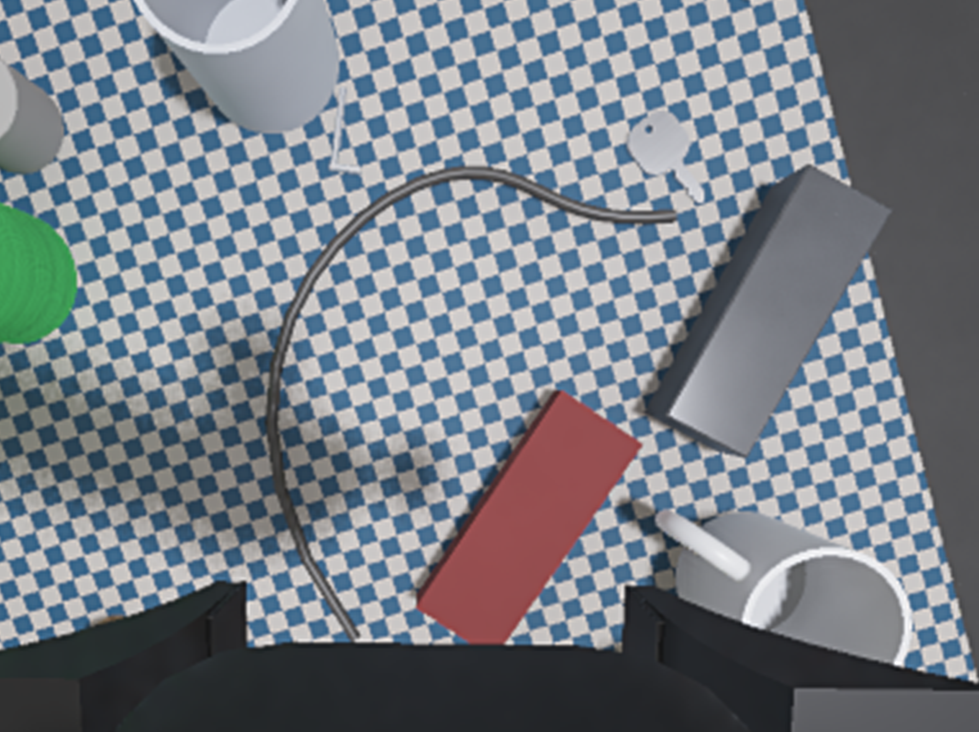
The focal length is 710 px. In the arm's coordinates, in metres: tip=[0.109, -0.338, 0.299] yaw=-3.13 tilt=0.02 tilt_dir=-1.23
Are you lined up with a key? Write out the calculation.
Key: at (664, 150)
Going straight down, the gripper lands at: (437, 473)
Offset right in the picture: about 0.112 m
Offset up in the picture: about 0.167 m
Picture right, in the arm's axes = (cos(yaw), sin(yaw)) = (cos(-3.13), sin(-3.13)) = (-1.000, -0.012)
Picture up, in the arm's axes = (-sin(yaw), cos(yaw)) = (0.012, -1.000)
Move = offset right * picture right + offset up * picture up = 0.112 * (-1.000, -0.012) + 0.167 * (0.012, -1.000) = (-0.110, -0.168) m
Target = tip + move = (0.109, -0.338) + (-0.110, -0.168) = (-0.001, -0.506) m
Length of the move = sqrt((-0.110)^2 + (-0.168)^2) = 0.201 m
Lined up (within 0.02 m)? 0.201 >= 0.02, so no
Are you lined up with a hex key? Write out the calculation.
Hex key: at (337, 137)
Going straight down, the gripper lands at: (437, 473)
Offset right in the picture: about -0.053 m
Offset up in the picture: about 0.173 m
Picture right, in the arm's axes = (cos(yaw), sin(yaw)) = (cos(-3.13), sin(-3.13)) = (-1.000, -0.012)
Picture up, in the arm's axes = (-sin(yaw), cos(yaw)) = (0.012, -1.000)
Move = offset right * picture right + offset up * picture up = -0.053 * (-1.000, -0.012) + 0.173 * (0.012, -1.000) = (0.055, -0.172) m
Target = tip + move = (0.109, -0.338) + (0.055, -0.172) = (0.164, -0.510) m
Length of the move = sqrt(0.055^2 + (-0.172)^2) = 0.181 m
Lined up (within 0.02 m)? 0.181 >= 0.02, so no
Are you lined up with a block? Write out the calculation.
Block: at (528, 522)
Going straight down, the gripper lands at: (437, 473)
Offset right in the picture: about 0.046 m
Offset up in the picture: about -0.022 m
Picture right, in the arm's axes = (cos(yaw), sin(yaw)) = (cos(-3.13), sin(-3.13)) = (-1.000, -0.012)
Picture up, in the arm's axes = (-sin(yaw), cos(yaw)) = (0.012, -1.000)
Move = offset right * picture right + offset up * picture up = 0.046 * (-1.000, -0.012) + (-0.022) * (0.012, -1.000) = (-0.046, 0.021) m
Target = tip + move = (0.109, -0.338) + (-0.046, 0.021) = (0.063, -0.317) m
Length of the move = sqrt((-0.046)^2 + 0.021^2) = 0.051 m
Lined up (within 0.02 m)? 0.051 >= 0.02, so no
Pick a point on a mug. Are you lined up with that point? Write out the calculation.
Mug: at (260, 68)
Going straight down, the gripper lands at: (437, 473)
Offset right in the picture: about -0.075 m
Offset up in the picture: about 0.178 m
Picture right, in the arm's axes = (cos(yaw), sin(yaw)) = (cos(-3.13), sin(-3.13)) = (-1.000, -0.012)
Picture up, in the arm's axes = (-sin(yaw), cos(yaw)) = (0.012, -1.000)
Move = offset right * picture right + offset up * picture up = -0.075 * (-1.000, -0.012) + 0.178 * (0.012, -1.000) = (0.077, -0.177) m
Target = tip + move = (0.109, -0.338) + (0.077, -0.177) = (0.186, -0.515) m
Length of the move = sqrt(0.077^2 + (-0.177)^2) = 0.193 m
Lined up (within 0.02 m)? 0.193 >= 0.02, so no
